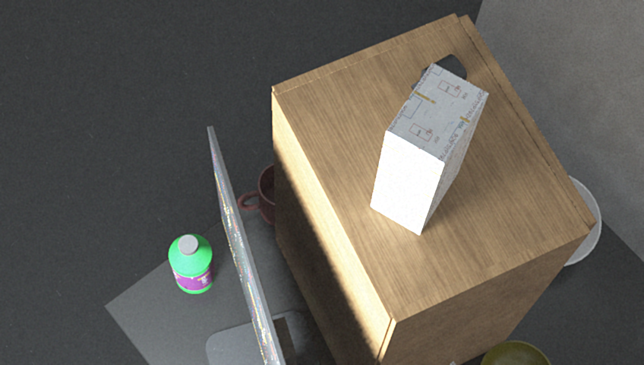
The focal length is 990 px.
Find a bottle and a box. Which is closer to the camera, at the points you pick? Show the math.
Bottle: at (192, 263), depth ≈ 152.5 cm
Box: at (426, 147), depth ≈ 96.3 cm
Depths: 96.3 < 152.5
Closer: box
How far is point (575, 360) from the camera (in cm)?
160.3
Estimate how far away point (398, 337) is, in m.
1.168
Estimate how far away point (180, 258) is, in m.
1.525
